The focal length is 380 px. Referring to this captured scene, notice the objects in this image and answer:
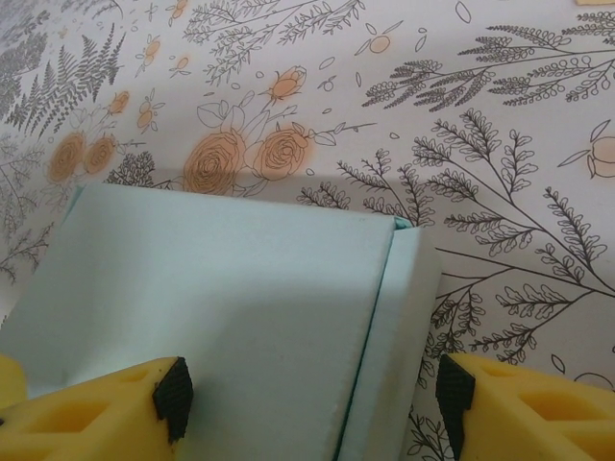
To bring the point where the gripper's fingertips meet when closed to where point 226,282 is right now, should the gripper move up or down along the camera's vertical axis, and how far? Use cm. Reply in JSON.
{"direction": "up", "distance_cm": 2.1}

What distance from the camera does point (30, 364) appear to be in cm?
12.5

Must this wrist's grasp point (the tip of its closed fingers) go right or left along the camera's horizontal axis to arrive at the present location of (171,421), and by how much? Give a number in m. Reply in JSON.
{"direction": "left", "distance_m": 0.032}

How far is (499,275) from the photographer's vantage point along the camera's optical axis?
115 mm

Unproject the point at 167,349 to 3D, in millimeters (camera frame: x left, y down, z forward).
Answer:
(41, 34, 106)

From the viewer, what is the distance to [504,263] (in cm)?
11.5

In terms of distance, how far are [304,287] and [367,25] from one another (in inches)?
5.39

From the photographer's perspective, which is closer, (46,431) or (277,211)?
(46,431)

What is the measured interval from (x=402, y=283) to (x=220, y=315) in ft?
0.163

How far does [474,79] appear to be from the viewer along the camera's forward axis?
139 millimetres

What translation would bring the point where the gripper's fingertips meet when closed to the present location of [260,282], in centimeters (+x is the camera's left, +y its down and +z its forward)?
(1.4, -2.1, 0.8)

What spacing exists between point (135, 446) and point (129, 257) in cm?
7.4

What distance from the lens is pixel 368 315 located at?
0.086 meters

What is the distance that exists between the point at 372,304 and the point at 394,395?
24mm

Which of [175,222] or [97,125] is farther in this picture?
[97,125]

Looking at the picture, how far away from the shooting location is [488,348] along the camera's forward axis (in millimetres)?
110

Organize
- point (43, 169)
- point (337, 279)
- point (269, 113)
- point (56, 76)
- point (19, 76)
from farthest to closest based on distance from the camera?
point (19, 76) > point (56, 76) > point (43, 169) > point (269, 113) > point (337, 279)

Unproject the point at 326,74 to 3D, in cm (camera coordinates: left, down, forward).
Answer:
(-0.7, -7.3, 17.5)

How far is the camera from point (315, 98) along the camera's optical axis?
173mm

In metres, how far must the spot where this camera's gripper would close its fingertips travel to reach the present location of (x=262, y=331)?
0.017

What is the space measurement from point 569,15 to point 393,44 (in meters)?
0.063

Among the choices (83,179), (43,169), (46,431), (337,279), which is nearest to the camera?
(46,431)

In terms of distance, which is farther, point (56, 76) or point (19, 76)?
point (19, 76)

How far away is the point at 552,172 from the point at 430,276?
5.3cm

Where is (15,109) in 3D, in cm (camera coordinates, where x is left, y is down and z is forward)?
(26.9, -11.0, 33.9)

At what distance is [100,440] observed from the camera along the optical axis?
0.057 metres

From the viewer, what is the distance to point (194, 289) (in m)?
0.110
